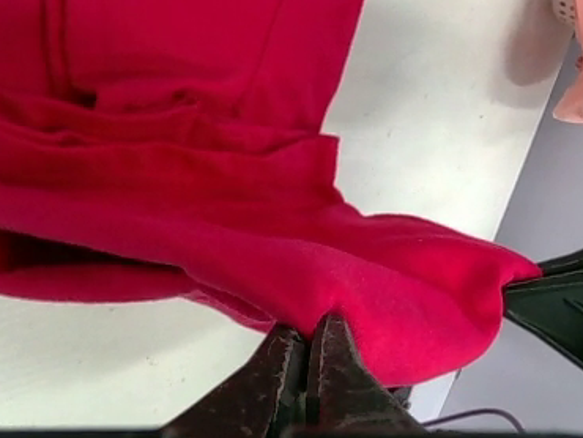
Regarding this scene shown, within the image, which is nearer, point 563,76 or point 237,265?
point 237,265

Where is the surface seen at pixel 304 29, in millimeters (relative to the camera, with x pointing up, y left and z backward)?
(94, -7, -315)

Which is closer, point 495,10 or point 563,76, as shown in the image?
point 495,10

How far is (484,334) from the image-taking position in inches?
9.22

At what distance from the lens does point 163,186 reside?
0.27 metres

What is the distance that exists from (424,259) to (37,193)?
147 millimetres

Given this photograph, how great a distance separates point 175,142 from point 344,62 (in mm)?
123

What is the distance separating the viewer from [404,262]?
24.6 cm

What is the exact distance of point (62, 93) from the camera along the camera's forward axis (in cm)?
23.4

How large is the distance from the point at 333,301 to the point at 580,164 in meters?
0.71

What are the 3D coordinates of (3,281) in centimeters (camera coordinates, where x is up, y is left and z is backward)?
(-2.2, 9.9, -22.0)

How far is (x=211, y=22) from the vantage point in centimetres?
26.6

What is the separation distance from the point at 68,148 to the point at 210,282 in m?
0.09

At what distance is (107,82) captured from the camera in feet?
0.77

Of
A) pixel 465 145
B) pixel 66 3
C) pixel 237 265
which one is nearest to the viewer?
pixel 237 265

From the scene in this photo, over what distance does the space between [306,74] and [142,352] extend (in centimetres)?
16.9

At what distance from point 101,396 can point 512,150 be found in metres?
0.53

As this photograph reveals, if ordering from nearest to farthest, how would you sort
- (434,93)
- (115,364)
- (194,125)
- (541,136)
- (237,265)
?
(237,265) < (194,125) < (115,364) < (434,93) < (541,136)

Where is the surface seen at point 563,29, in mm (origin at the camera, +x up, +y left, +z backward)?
(201, -289, -647)

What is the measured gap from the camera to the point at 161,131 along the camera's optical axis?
0.27 metres

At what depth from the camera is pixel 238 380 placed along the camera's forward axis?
10.0cm

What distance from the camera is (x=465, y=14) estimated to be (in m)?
0.46

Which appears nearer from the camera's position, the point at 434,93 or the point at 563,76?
the point at 434,93
